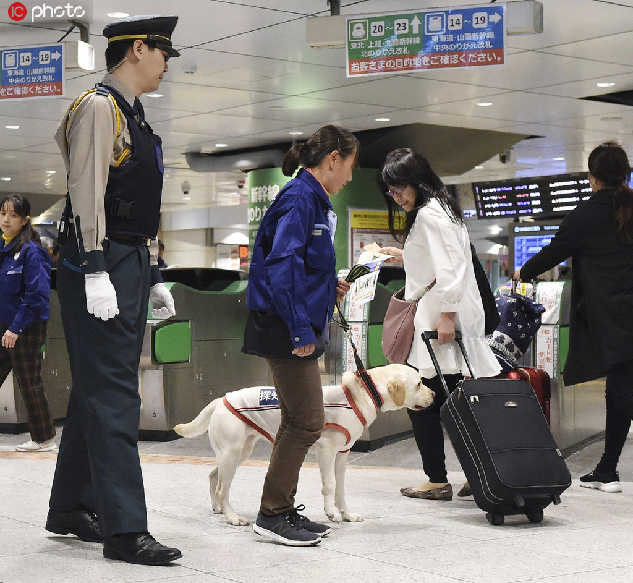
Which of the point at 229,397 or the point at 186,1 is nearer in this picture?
the point at 229,397

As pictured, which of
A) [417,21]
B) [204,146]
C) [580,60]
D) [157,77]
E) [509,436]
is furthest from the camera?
[204,146]

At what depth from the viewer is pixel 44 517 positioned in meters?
3.84

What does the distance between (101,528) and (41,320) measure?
3.53 metres

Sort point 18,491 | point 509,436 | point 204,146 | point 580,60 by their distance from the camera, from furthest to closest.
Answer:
point 204,146
point 580,60
point 18,491
point 509,436

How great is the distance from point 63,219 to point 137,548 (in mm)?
1115

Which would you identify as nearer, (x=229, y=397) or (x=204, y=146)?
(x=229, y=397)

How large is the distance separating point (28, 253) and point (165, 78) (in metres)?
3.00

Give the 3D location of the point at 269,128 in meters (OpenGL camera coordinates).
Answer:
(-0.59, 2.08, -11.60)

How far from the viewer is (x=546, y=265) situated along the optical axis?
4625 mm

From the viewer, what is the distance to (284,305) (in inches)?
127

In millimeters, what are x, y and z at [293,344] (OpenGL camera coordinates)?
(-80, -185, -3217)

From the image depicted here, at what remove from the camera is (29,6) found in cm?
666

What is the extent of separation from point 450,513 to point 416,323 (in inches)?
34.6

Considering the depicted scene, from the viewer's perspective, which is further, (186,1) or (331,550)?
(186,1)

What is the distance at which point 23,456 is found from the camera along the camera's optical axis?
596 centimetres

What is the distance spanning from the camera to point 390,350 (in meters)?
4.38

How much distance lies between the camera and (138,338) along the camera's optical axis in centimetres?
313

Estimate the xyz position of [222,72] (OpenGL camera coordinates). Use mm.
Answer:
(-884, 2052, -8547)

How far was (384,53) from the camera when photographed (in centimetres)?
598

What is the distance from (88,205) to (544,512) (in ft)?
8.34

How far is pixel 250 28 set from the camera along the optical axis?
7.11 metres

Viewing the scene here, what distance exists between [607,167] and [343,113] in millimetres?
6192
